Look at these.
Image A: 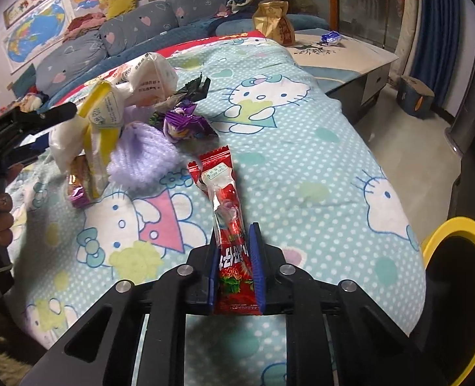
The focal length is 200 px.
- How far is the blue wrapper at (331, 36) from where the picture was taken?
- The blue wrapper at (331, 36) sits about 760 mm away.
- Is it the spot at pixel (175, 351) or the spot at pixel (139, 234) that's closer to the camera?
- Looks like the spot at pixel (175, 351).
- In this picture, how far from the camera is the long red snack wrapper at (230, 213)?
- Estimated at 114 mm.
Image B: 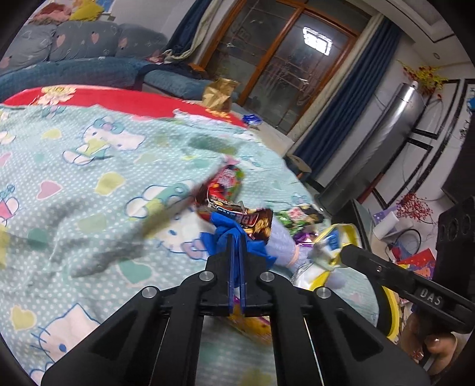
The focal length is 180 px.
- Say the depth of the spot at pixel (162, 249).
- Maybe 145 mm.
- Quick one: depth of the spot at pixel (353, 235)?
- 137 mm.
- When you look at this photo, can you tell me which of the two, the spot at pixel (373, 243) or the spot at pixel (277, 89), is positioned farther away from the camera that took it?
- The spot at pixel (277, 89), it's more distant.
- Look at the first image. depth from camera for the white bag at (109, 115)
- 142 mm or so.
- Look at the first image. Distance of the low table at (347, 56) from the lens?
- I'd say 683 mm.
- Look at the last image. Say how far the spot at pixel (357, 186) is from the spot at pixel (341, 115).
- Estimated: 797 mm.
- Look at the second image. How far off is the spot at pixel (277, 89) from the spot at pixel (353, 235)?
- I'd say 2466 mm.
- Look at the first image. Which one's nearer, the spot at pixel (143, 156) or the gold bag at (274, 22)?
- It looks like the spot at pixel (143, 156) is nearer.
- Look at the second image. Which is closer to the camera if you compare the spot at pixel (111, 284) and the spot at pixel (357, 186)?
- The spot at pixel (111, 284), by the look of it.
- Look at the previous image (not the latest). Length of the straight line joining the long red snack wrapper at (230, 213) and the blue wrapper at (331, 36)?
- roughly 1197 mm
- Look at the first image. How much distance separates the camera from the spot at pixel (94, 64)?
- Looks like 1479 mm.
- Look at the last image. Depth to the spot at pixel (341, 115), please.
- The depth is 1615 mm.
